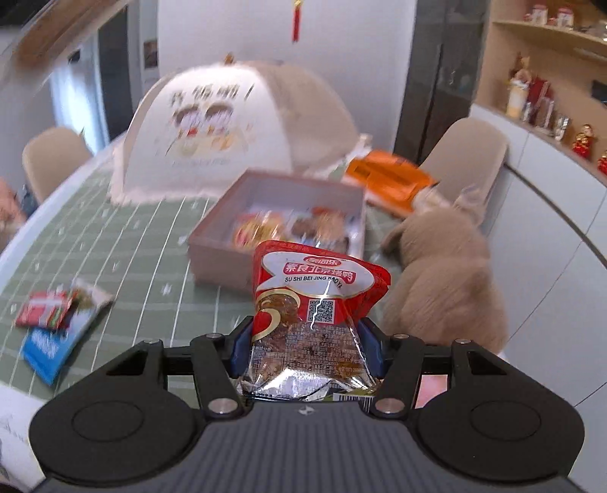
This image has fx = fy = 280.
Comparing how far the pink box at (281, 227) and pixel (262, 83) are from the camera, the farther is pixel (262, 83).
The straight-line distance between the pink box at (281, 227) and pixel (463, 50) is 1547 mm.
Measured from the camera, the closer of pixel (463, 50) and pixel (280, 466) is pixel (280, 466).
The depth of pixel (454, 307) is 208 mm.
